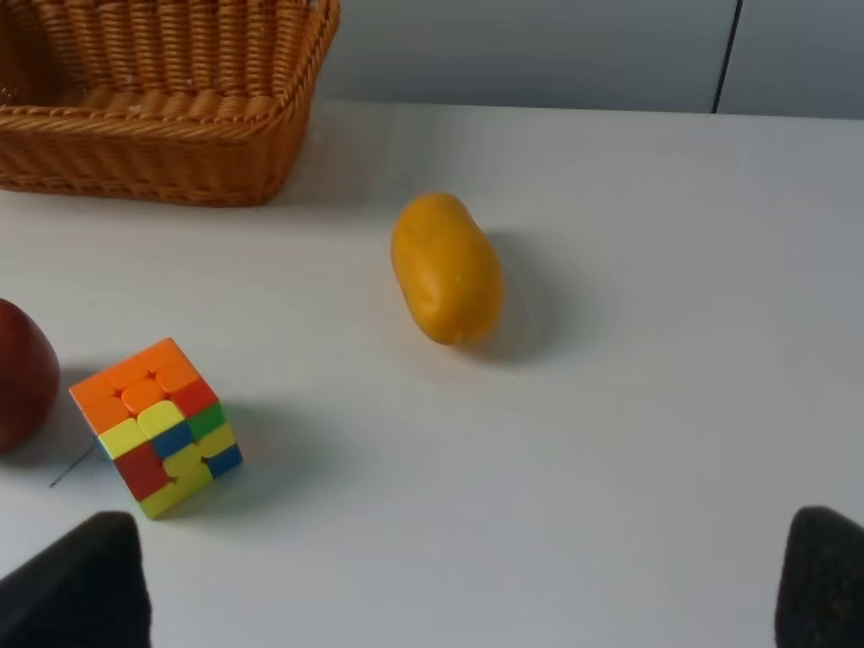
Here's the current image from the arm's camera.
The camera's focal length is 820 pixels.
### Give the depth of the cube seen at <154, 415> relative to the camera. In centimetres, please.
It's about 38.5 cm away.

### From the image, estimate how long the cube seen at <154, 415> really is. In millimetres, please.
That's around 75 mm.

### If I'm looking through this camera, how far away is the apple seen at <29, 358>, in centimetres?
42.4 cm.

